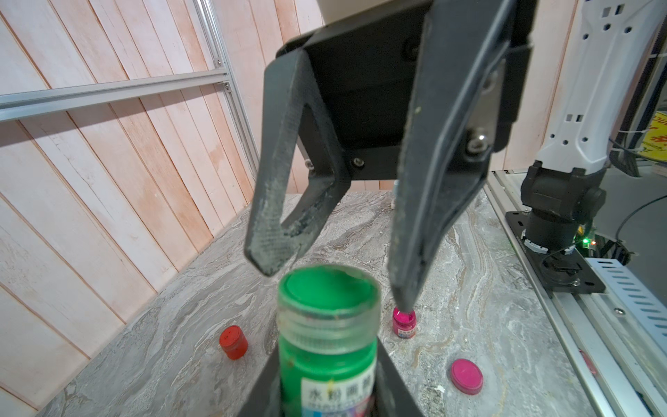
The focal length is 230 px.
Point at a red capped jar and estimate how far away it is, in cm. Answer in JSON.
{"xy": [233, 341], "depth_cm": 33.9}
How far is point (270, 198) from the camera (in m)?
0.07
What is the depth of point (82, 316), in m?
0.41
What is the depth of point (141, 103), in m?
0.50
